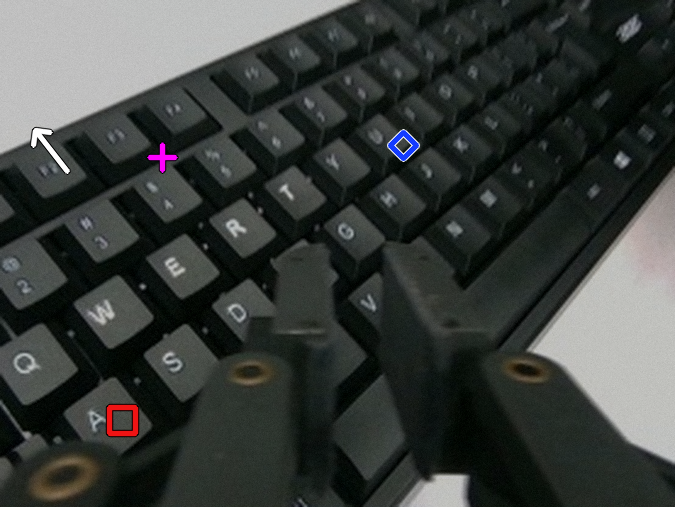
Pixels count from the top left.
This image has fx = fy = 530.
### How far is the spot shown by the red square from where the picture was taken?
About 10.6 centimetres

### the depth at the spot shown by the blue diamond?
About 16.7 centimetres

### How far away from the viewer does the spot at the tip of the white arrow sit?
About 15.9 centimetres

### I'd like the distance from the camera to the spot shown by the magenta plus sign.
About 14.4 centimetres

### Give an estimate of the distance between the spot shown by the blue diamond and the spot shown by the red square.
About 11.2 centimetres

